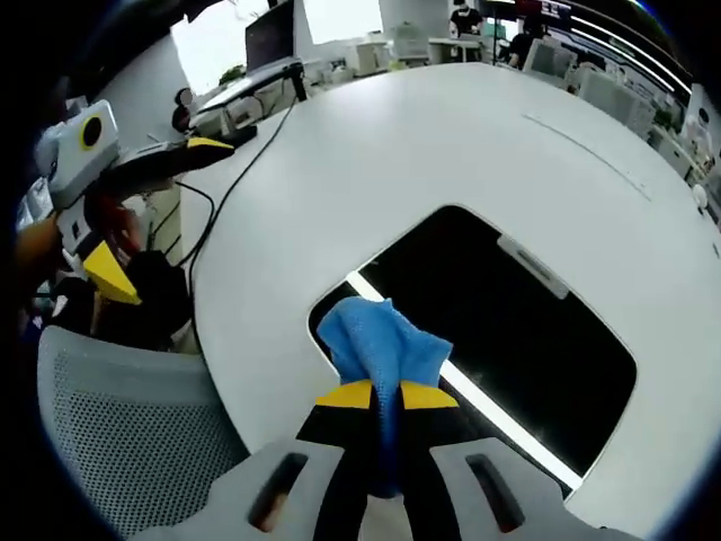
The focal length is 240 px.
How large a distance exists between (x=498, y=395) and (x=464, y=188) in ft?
0.594

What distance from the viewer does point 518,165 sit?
8.73 inches

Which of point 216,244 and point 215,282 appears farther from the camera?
point 216,244

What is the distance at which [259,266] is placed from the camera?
19.6 centimetres

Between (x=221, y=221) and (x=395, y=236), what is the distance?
221 millimetres

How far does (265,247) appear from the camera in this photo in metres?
0.207

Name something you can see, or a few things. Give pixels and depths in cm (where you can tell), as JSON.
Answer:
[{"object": "crumpled blue cleaning cloth", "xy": [379, 338], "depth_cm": 11.6}, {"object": "dark rectangular mirror", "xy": [495, 327]}]

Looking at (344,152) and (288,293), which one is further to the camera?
(344,152)

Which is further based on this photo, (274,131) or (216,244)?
(274,131)

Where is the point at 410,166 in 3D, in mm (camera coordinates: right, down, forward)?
(38, -118, 236)

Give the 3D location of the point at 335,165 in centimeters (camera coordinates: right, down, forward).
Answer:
(-4.8, -13.2, 26.0)

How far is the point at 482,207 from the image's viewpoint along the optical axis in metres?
0.192

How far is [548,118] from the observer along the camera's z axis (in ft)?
0.994

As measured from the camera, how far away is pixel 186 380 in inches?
5.21

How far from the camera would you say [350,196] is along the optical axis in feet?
0.730

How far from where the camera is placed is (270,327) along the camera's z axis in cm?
16.4

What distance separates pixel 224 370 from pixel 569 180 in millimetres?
408

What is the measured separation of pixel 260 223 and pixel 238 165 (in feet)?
0.667
